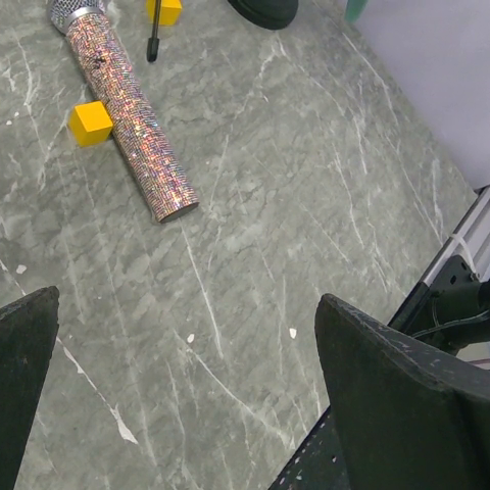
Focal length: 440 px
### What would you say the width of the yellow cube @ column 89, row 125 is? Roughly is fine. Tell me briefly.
I'd say 0.03 metres.

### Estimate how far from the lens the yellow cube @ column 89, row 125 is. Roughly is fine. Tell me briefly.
0.36 metres from the camera.

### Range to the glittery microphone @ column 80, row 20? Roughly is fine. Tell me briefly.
About 0.37 metres.

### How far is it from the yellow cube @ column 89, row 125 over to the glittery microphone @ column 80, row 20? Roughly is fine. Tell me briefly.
Roughly 0.09 metres.

